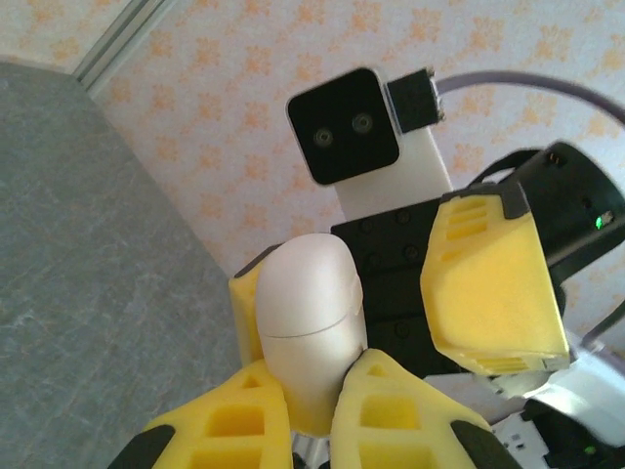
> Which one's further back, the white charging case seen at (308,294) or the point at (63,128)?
The point at (63,128)
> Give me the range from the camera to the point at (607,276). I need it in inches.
Approximately 24.8 in
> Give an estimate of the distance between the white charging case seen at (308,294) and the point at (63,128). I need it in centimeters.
Approximately 66.9 cm
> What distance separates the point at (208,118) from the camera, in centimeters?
Approximately 71.6 cm
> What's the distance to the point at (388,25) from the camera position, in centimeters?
Approximately 61.2 cm
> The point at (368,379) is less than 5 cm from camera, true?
No
